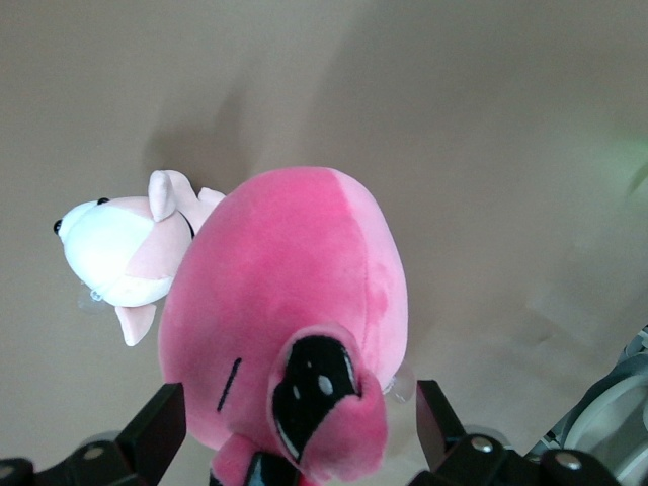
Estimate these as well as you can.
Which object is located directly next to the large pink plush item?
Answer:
A white plush animal
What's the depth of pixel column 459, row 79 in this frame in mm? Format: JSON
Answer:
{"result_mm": 464}
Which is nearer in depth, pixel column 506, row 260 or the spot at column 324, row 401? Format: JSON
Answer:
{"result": "spot at column 324, row 401"}
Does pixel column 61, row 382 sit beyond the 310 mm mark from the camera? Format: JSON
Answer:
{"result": true}
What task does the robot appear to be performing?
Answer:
The robot appears to be positioning its gripper to pick up a plush toy.
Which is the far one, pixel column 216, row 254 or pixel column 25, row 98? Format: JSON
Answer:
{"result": "pixel column 25, row 98"}
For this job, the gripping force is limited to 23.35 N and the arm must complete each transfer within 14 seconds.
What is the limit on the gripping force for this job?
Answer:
The gripping force is limited to 23.35 N.
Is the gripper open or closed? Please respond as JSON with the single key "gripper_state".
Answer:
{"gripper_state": "open"}
